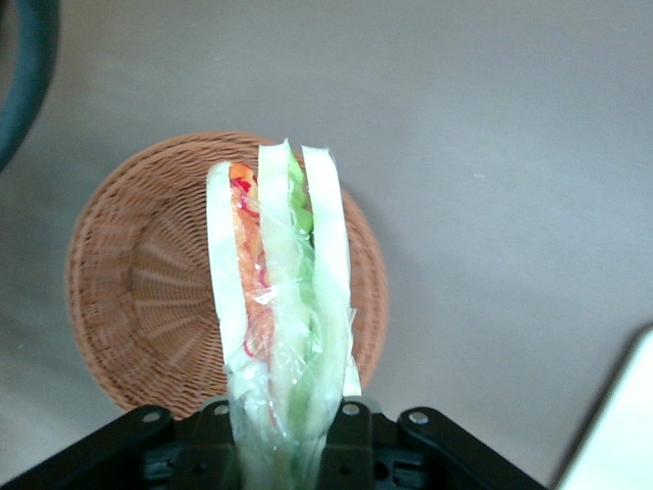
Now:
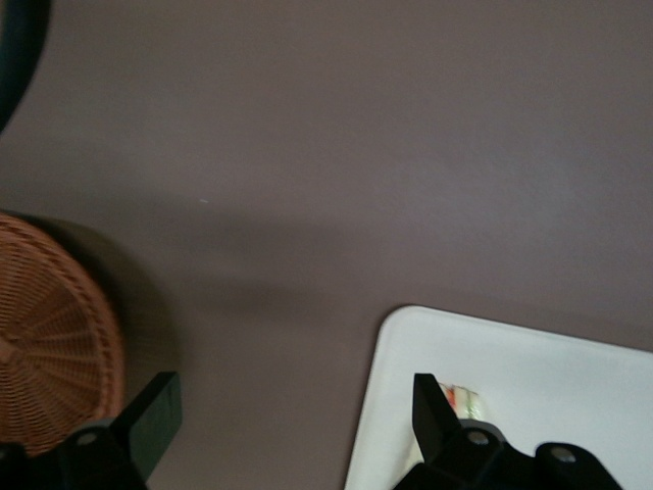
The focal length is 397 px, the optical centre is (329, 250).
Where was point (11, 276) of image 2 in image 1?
hidden
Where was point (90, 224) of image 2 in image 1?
[349, 178]
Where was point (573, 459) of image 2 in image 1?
on the gripper
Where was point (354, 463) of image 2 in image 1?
[569, 475]
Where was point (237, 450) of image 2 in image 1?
hidden
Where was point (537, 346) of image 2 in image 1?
out of view
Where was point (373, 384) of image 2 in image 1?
[613, 397]
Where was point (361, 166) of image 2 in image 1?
out of view
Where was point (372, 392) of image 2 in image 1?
[610, 405]
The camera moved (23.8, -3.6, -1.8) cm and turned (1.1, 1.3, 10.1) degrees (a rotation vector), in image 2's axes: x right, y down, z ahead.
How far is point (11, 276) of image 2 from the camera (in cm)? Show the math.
Match in image 1: hidden, so can't triangulate
Depth by eye ≈ 38.9 cm
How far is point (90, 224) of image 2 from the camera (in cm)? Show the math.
Match in image 1: (349, 178)
Lens distortion: small
Corrected for the turn = (349, 178) rotated by (-1.1, -1.3, -10.1) degrees = (328, 184)
Shift in x = 328 − 90 = 238 px
Pixels from centre = 328 − 329 = -1 px
Depth = (focal length × move right − pixels from centre × move ahead) ÷ shift = (397 × 23.8 − (-1) × (-1.8)) ÷ 238 = (9448.6 − 1.8) ÷ 238 = 9446.8 ÷ 238 = 39.7 cm
